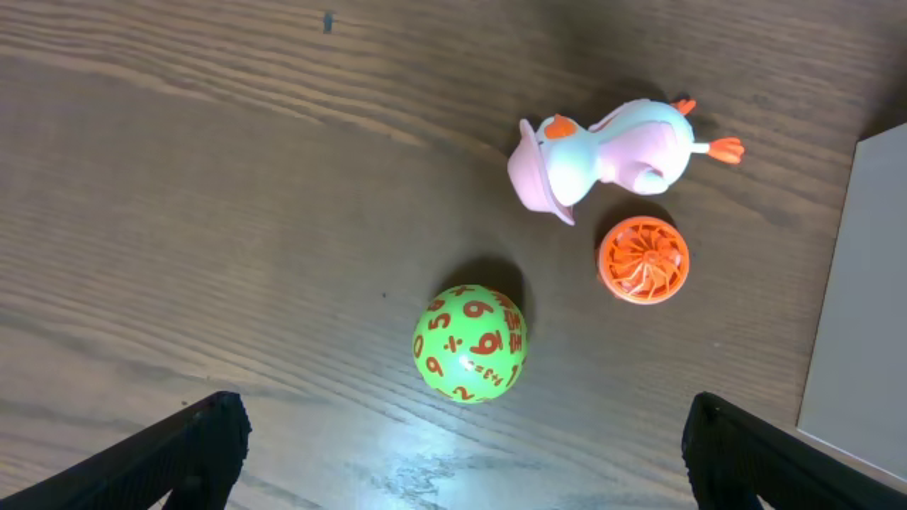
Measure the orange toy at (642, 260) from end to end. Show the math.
Physical size ~ 5.2 cm
Edges: (598, 260), (689, 260)
Apparent size = 689 - 598 = 91 px
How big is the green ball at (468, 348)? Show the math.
Physical size ~ 6.1 cm
Edges: (441, 393), (501, 295)
Apparent size = sqrt((501 - 441)**2 + (393 - 295)**2) = 115 px
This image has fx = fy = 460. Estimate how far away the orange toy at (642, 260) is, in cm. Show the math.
Depth = focal length * physical size / apparent size = 460 * 5.2 / 91 = 26.3 cm
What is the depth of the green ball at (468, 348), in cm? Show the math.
Depth = focal length * physical size / apparent size = 460 * 6.1 / 115 = 24.4 cm
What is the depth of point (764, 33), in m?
0.298
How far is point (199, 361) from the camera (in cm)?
31.6
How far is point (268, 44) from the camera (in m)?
0.328
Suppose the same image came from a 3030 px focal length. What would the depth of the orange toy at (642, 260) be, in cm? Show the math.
Depth = focal length * physical size / apparent size = 3030 * 5.2 / 91 = 173.1 cm
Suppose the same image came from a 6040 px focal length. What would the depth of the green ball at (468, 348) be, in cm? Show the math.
Depth = focal length * physical size / apparent size = 6040 * 6.1 / 115 = 320.4 cm
